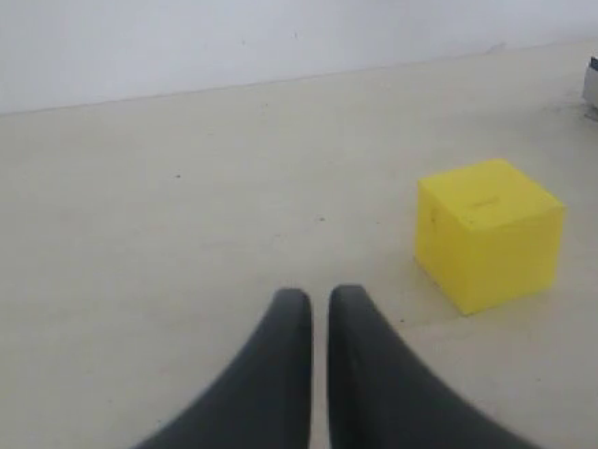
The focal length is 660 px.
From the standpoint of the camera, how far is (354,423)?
0.252 feet

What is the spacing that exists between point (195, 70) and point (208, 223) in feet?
0.804

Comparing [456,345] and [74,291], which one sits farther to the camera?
[74,291]

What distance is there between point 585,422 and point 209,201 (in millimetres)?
285

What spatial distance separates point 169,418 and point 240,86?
15.47 inches

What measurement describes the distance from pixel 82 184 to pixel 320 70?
0.284 meters

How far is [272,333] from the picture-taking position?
0.098 m

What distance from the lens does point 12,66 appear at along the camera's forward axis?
0.617 metres

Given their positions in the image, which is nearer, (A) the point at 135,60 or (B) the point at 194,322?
(B) the point at 194,322

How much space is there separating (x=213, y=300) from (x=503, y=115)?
330mm

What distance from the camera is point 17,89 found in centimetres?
63.0

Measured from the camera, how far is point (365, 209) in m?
0.473

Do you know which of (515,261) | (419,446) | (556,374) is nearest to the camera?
(419,446)

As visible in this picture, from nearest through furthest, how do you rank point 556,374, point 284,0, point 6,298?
point 556,374, point 6,298, point 284,0

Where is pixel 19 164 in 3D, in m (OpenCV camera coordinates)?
(-0.226, -0.049, 0.540)

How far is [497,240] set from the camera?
14.36 inches

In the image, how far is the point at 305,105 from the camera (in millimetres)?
613

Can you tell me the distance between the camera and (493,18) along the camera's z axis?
0.684 m

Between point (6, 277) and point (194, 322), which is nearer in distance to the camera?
point (194, 322)

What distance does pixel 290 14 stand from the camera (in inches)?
25.06

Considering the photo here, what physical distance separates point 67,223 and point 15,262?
4.7 centimetres

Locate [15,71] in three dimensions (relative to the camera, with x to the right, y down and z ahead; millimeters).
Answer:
(-266, -144, 620)

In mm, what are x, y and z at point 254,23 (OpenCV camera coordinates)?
(-44, -197, 635)
